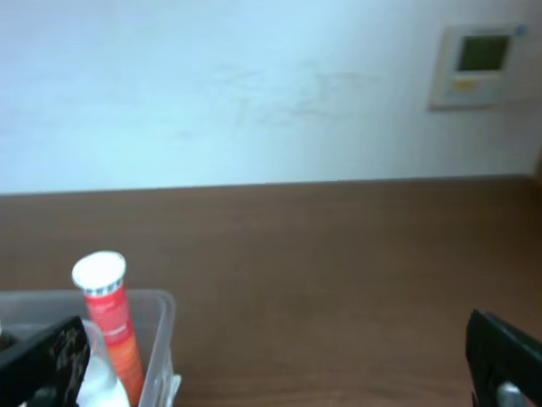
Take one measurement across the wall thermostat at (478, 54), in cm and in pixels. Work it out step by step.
Actual size ≈ 12.6 cm
Edges: (478, 26), (478, 105)
Apparent size = 105 − 26 = 79 px
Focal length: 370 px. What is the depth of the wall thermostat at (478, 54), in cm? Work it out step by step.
Distance from the camera = focal length × actual size ÷ apparent size = 370 × 12.6 ÷ 79 = 59.0 cm
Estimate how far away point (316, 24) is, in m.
0.546
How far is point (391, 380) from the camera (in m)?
0.331
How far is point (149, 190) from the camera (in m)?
0.658
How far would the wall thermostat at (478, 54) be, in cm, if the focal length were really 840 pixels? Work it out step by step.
Distance from the camera = focal length × actual size ÷ apparent size = 840 × 12.6 ÷ 79 = 134.0 cm
